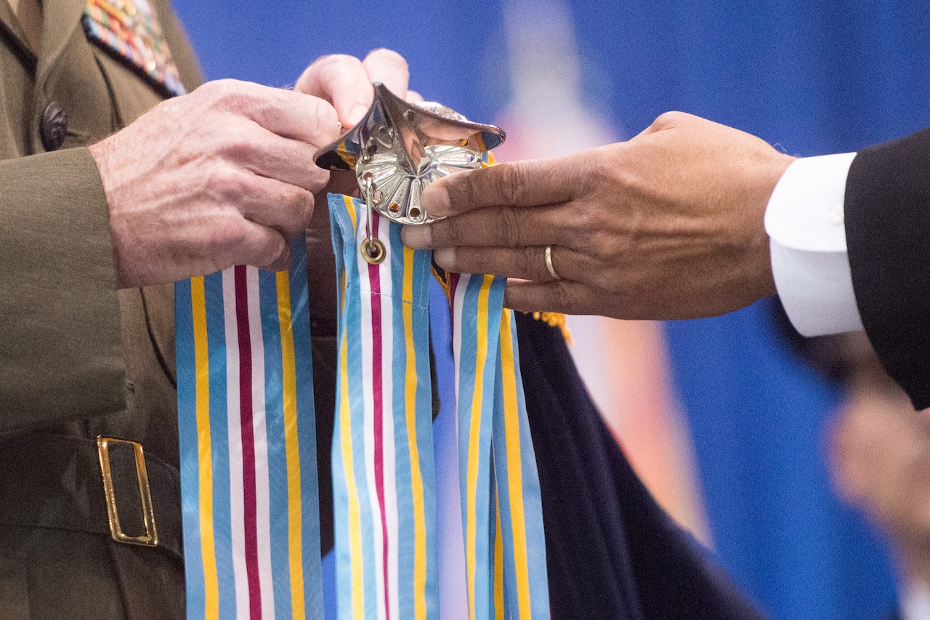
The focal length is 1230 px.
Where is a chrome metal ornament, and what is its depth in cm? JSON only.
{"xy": [407, 153], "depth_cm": 61.2}
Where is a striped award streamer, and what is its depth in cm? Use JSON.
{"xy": [248, 443], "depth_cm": 66.1}
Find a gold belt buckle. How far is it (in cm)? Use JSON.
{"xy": [142, 493], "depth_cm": 64.4}
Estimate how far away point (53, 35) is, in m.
0.660
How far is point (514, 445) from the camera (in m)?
0.658
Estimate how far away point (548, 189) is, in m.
0.649
